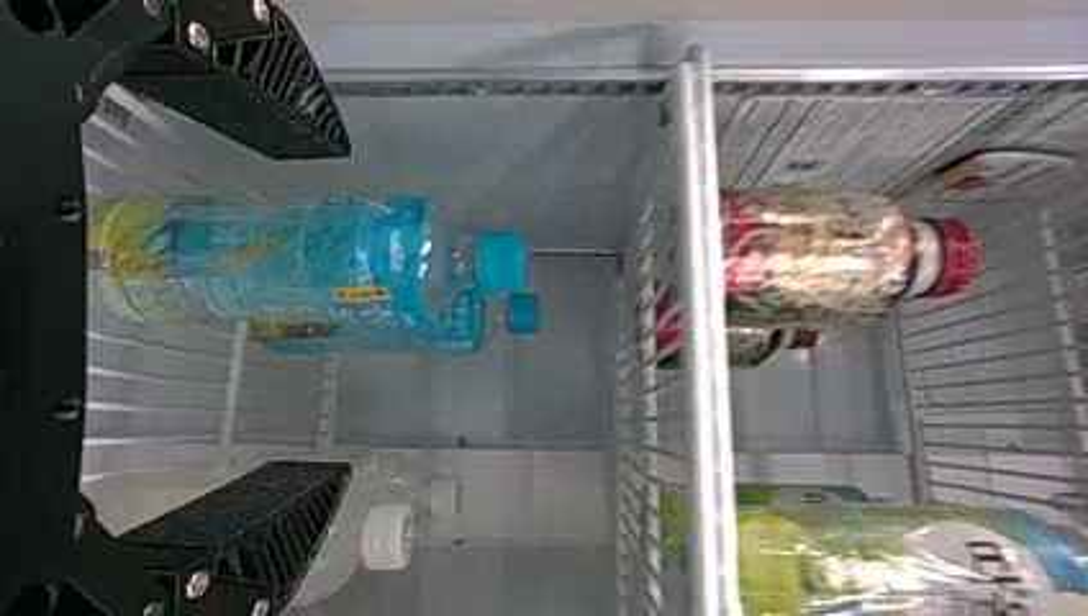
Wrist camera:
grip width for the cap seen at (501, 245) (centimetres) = 2.4
